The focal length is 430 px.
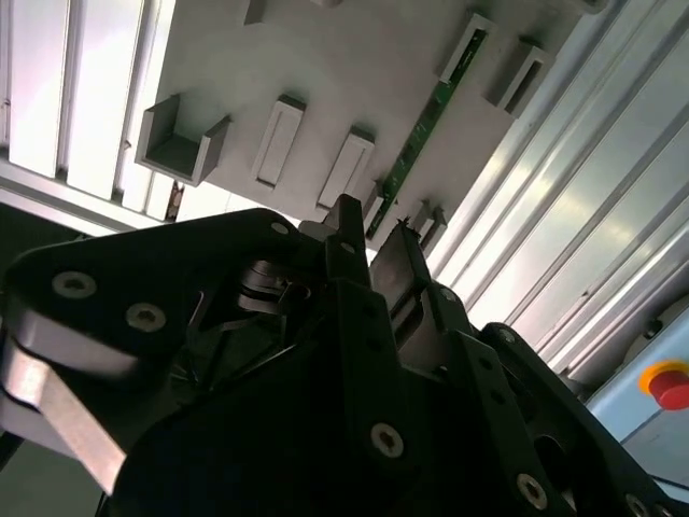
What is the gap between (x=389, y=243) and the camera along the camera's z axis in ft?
0.496

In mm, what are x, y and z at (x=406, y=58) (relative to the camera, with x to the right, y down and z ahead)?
(37, -114, 244)

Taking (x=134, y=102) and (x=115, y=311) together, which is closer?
(x=115, y=311)

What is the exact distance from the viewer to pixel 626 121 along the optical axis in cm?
26.6

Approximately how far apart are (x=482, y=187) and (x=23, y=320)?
0.912 ft

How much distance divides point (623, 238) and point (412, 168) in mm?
169

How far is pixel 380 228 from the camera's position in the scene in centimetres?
30.1

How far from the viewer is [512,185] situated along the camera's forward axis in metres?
0.292

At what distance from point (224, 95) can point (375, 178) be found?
10.7cm

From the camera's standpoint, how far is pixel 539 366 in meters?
0.109

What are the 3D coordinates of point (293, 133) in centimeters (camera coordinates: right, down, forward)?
(-3.0, -7.6, 26.1)

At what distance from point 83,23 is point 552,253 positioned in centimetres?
34.6

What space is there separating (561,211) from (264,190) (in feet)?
0.685

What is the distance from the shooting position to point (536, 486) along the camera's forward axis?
66mm

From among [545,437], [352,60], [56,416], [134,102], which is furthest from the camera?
[134,102]

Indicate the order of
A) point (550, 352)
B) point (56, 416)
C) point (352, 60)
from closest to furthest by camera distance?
point (56, 416), point (352, 60), point (550, 352)

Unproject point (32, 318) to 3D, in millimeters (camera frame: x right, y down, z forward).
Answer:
(-46, 9, 62)

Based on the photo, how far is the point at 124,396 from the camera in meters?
0.067

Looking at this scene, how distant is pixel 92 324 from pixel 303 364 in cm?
3.5

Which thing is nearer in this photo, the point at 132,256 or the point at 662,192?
the point at 132,256

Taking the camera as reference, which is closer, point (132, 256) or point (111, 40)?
point (132, 256)

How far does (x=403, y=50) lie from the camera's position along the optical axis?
0.794 feet

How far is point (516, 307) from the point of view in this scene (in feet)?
1.138
